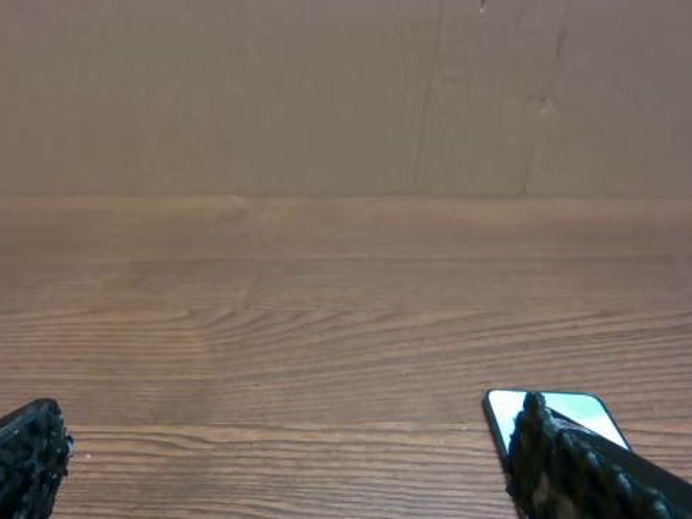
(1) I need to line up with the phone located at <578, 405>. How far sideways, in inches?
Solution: Right by 7.2 in.
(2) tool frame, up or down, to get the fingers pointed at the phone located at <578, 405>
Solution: Down.
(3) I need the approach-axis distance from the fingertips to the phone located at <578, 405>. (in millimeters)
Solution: Around 158 mm.
